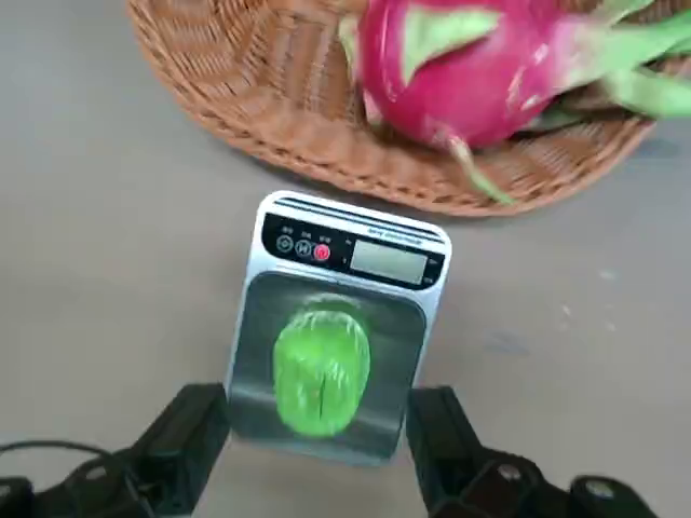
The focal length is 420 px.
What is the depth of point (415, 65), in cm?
20.3
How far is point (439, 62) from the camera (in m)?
0.202
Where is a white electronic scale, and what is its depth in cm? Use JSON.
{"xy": [251, 372], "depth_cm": 32.6}
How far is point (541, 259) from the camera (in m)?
0.330
